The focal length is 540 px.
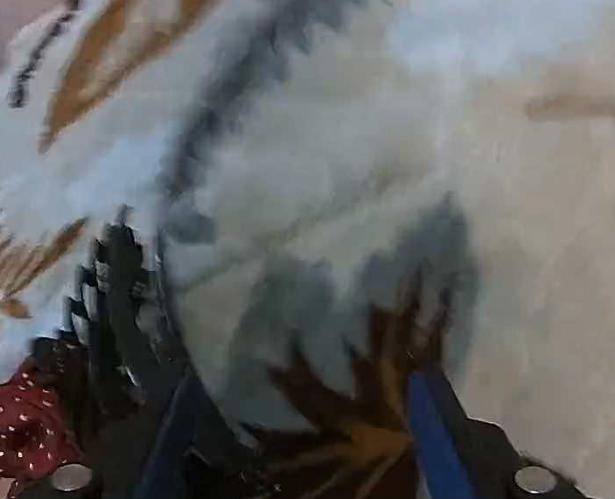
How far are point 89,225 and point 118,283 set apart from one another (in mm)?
80

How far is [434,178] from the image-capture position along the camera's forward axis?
6.45 inches

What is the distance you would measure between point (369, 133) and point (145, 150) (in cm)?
10.9

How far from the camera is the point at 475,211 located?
0.503 ft

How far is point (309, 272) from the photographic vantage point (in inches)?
6.77

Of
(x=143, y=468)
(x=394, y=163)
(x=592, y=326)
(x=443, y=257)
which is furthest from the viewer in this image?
(x=394, y=163)

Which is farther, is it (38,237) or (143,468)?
(38,237)

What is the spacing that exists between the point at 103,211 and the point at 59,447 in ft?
0.38

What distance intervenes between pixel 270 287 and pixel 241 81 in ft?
0.33

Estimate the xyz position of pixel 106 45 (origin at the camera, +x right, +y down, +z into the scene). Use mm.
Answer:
(-124, -125, 298)

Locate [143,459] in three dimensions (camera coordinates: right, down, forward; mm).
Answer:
(-28, 36, 83)

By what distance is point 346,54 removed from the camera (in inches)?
8.05

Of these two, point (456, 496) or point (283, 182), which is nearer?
point (456, 496)

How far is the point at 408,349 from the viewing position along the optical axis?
148mm

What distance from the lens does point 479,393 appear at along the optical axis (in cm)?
13.3

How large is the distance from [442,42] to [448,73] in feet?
0.06

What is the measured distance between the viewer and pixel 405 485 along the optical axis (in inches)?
5.20

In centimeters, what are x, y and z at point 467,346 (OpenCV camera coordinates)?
(4.3, 2.6, 14.0)

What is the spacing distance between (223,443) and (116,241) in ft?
0.24

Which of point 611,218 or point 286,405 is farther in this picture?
point 286,405

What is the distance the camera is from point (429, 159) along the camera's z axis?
0.549 feet

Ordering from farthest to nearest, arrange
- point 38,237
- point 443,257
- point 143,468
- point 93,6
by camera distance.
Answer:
point 93,6
point 38,237
point 443,257
point 143,468

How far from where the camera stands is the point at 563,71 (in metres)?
0.16
